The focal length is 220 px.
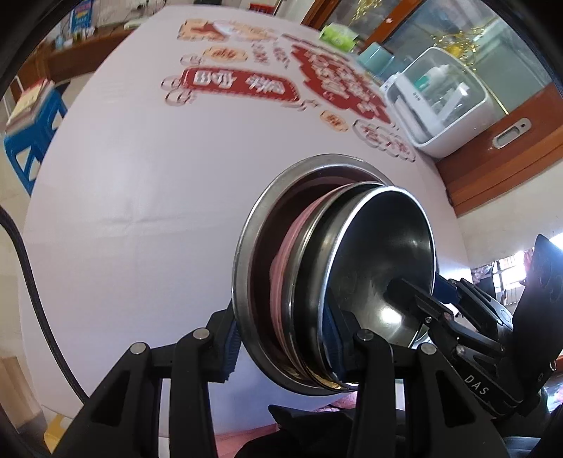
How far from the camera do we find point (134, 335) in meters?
0.144

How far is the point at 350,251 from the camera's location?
0.136m

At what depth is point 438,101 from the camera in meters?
0.362

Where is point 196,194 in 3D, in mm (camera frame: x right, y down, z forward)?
(-86, -46, 208)

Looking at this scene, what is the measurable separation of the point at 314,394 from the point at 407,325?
0.080 metres

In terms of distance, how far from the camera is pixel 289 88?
0.332 m

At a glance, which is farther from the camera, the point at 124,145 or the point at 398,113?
the point at 398,113

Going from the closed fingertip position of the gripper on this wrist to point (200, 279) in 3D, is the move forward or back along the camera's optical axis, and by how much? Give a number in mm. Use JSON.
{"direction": "forward", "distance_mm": 54}

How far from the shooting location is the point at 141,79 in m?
0.220

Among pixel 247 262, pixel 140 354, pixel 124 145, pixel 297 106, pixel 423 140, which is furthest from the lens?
pixel 423 140

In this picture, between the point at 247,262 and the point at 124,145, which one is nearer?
the point at 247,262

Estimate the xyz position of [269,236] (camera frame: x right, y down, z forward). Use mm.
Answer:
(-5, -2, 105)

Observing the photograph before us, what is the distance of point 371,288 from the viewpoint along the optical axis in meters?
0.140

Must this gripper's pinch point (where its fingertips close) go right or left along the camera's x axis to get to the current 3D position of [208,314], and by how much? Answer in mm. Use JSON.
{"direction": "left", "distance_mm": 64}

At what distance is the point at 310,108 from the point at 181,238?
0.307 metres

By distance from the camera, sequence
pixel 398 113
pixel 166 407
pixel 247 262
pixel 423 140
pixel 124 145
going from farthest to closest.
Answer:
pixel 398 113 → pixel 423 140 → pixel 124 145 → pixel 166 407 → pixel 247 262

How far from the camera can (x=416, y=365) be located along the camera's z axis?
0.060 meters

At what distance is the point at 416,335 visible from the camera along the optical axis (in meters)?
0.118

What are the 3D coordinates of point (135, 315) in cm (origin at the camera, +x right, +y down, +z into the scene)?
(-12.6, 6.6, 15.1)

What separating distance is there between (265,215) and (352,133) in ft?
1.130

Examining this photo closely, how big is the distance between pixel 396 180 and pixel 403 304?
31.3 cm

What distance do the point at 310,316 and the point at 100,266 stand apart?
19.0 cm

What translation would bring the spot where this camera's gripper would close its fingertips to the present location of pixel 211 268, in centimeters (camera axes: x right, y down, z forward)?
(-6.3, -0.8, 6.1)

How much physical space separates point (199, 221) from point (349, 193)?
0.151m

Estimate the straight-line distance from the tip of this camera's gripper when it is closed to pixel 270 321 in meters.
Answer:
0.034

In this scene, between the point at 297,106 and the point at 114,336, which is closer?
the point at 114,336

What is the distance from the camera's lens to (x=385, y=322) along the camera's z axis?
0.438 ft
